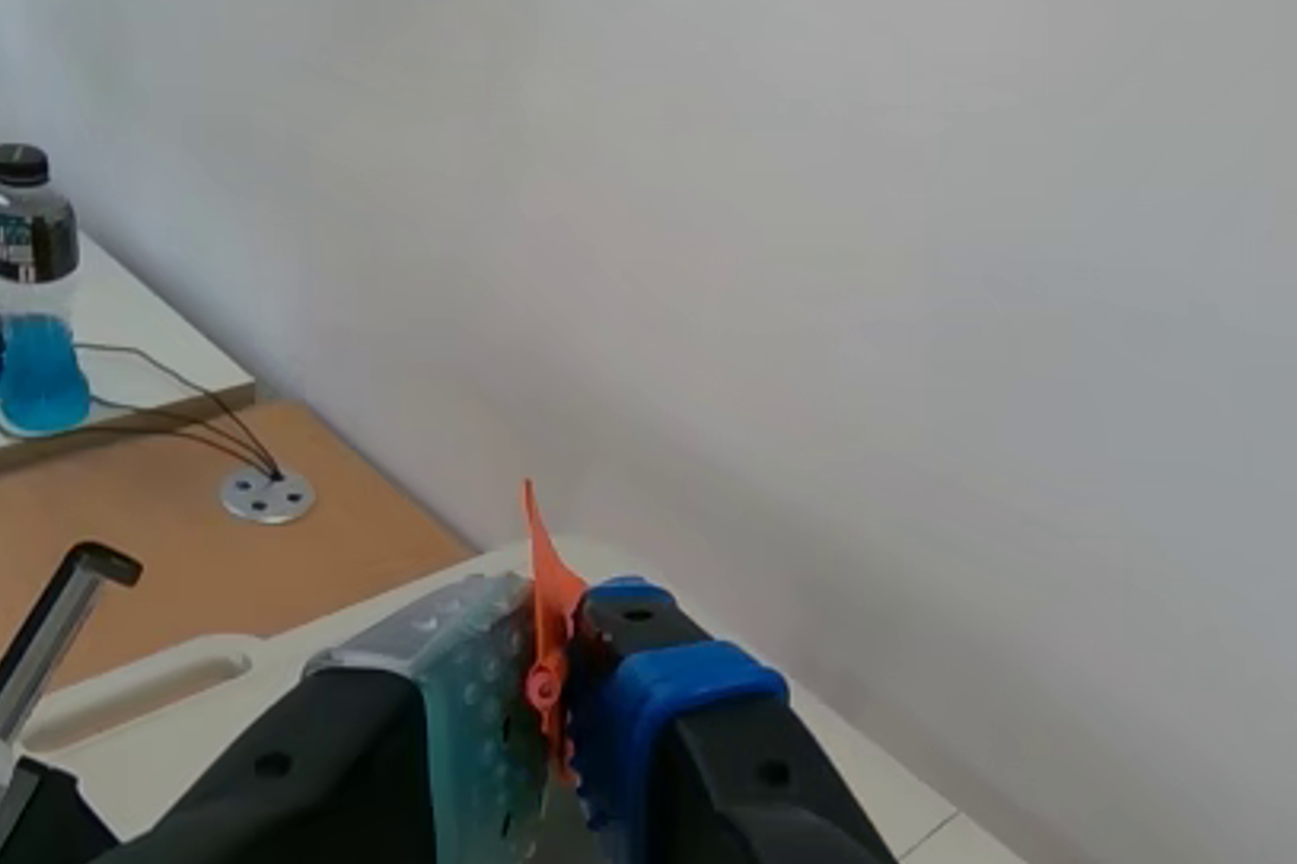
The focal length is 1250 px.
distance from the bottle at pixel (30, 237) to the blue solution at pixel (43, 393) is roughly 141 millimeters
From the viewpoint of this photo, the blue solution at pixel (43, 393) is 992 millimeters away.
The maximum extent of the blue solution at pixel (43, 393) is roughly 91 millimeters.
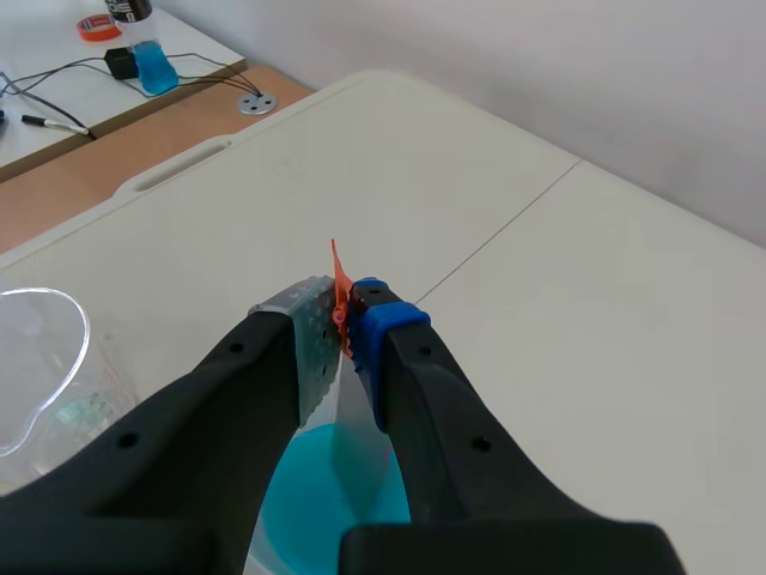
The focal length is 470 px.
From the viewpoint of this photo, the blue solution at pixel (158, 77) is 870 millimeters away.
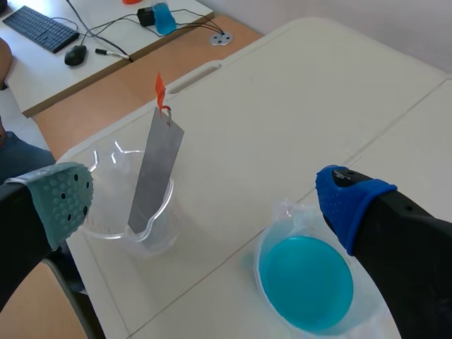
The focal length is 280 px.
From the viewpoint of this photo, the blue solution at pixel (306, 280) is 258 millimeters away.
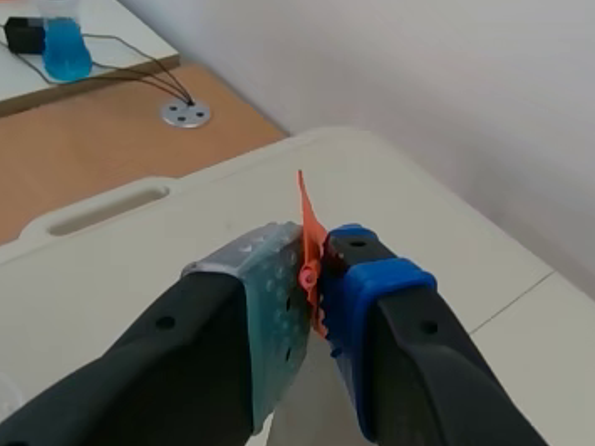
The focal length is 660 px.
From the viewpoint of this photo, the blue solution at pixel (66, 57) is 978 millimeters away.
